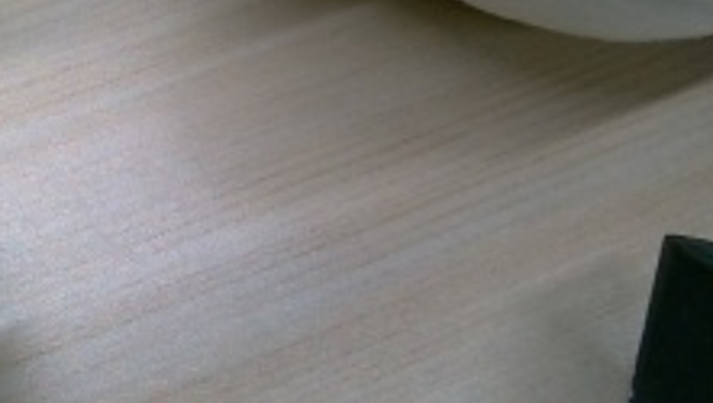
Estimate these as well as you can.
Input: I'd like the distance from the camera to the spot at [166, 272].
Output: Close to 10.0 cm.
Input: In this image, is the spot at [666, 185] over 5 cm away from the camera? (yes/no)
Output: yes
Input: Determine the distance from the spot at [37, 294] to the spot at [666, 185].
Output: Looks like 9.9 cm.
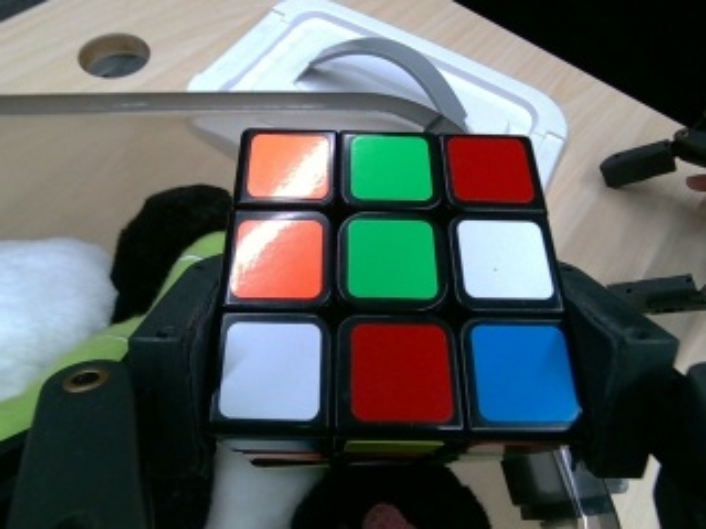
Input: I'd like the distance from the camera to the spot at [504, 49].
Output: Close to 39.6 cm.
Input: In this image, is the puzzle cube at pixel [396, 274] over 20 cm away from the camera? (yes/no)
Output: no
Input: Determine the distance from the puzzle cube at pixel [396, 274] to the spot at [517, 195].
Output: Looks like 3.0 cm.
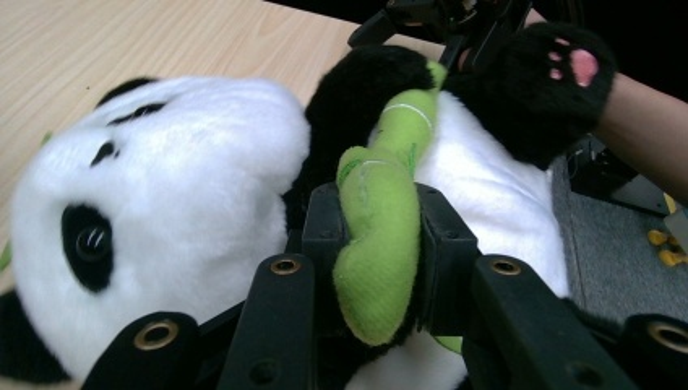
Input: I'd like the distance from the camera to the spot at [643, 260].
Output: Close to 104.5 cm.
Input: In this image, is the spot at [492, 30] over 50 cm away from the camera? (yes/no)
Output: no
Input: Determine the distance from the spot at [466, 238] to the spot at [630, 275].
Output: Looks like 124.9 cm.
